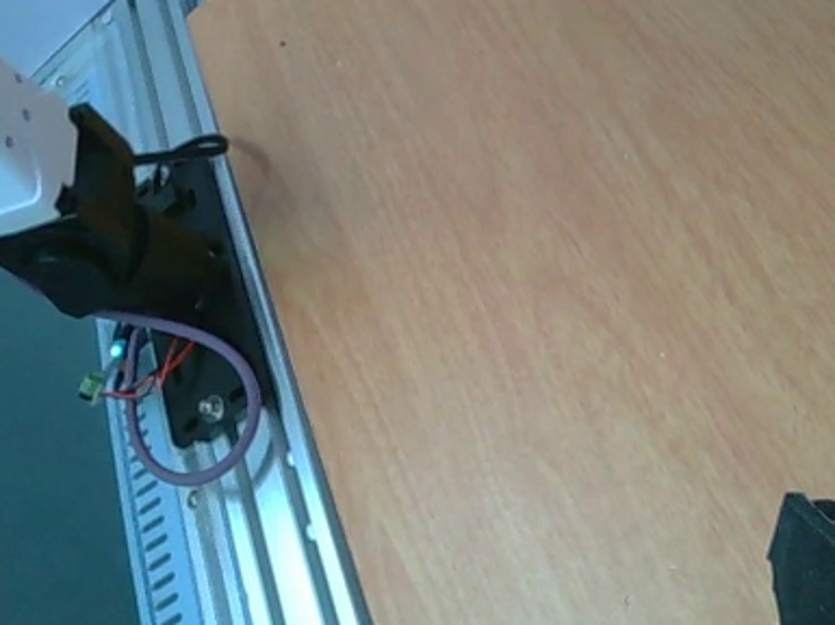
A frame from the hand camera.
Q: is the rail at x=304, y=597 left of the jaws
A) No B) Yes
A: B) Yes
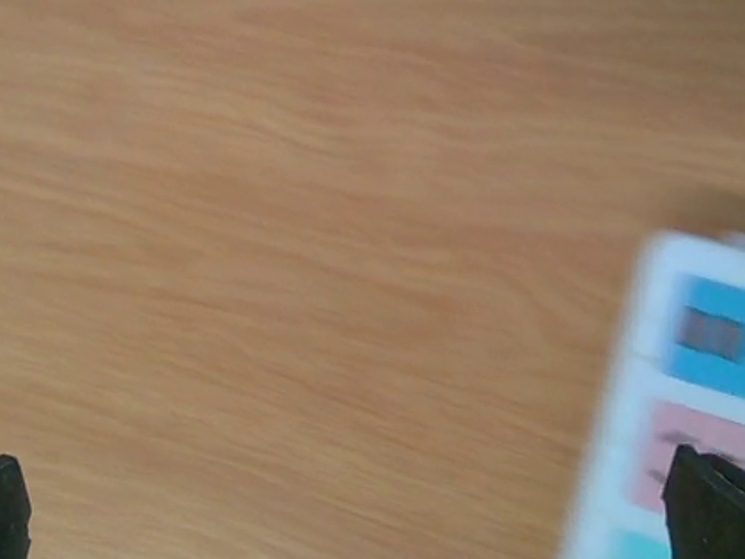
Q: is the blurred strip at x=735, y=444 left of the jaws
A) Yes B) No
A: B) No
